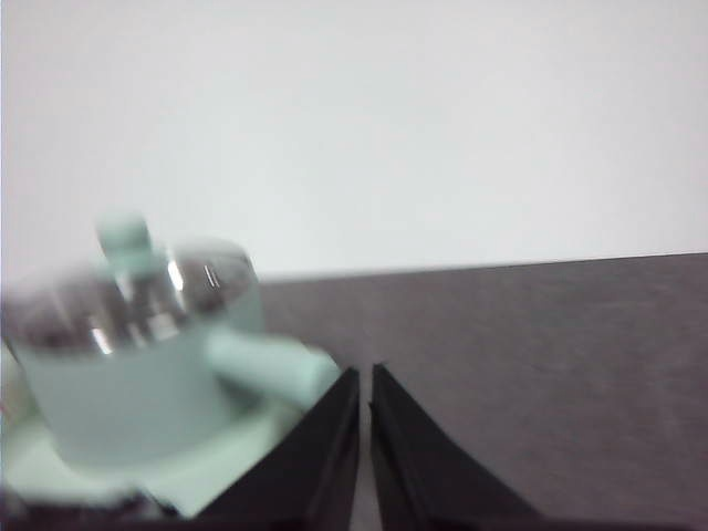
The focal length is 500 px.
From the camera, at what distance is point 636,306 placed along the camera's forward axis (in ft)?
1.829

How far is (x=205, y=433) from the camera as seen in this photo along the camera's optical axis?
1.044ft

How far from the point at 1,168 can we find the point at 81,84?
7.98 inches

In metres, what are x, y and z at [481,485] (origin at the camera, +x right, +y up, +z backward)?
(0.017, -0.032, -0.073)

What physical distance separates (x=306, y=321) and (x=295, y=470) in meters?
0.550

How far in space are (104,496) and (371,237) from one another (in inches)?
20.59

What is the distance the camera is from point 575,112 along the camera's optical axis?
656 millimetres

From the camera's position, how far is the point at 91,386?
288mm

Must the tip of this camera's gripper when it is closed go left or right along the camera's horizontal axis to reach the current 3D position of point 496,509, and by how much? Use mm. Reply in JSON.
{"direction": "right", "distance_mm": 17}

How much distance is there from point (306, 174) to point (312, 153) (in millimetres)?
32

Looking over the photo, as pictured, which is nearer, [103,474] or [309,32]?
[103,474]

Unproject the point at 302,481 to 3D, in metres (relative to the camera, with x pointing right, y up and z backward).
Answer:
(-0.009, -0.032, -0.074)

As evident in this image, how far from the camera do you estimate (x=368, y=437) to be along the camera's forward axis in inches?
15.54

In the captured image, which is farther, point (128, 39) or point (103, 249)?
point (128, 39)

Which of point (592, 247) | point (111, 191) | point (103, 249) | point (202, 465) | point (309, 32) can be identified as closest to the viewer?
point (202, 465)

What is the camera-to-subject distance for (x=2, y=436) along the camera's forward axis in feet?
1.107

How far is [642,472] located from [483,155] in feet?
1.516

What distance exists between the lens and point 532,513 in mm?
68

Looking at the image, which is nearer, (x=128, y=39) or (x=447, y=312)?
(x=447, y=312)

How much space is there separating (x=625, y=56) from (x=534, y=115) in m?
0.124

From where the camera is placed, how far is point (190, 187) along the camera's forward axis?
29.49 inches

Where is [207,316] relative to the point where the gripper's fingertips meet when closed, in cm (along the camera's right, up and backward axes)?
(-9.7, -0.3, -18.4)

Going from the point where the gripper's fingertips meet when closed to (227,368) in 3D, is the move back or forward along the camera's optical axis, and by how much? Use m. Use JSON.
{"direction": "forward", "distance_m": 0.182}

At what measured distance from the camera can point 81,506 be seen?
0.912ft

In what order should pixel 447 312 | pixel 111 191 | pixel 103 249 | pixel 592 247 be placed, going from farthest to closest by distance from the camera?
pixel 111 191 → pixel 592 247 → pixel 447 312 → pixel 103 249

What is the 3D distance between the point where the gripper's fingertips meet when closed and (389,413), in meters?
0.028

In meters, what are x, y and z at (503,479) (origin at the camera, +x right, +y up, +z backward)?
(0.095, -0.145, -0.338)
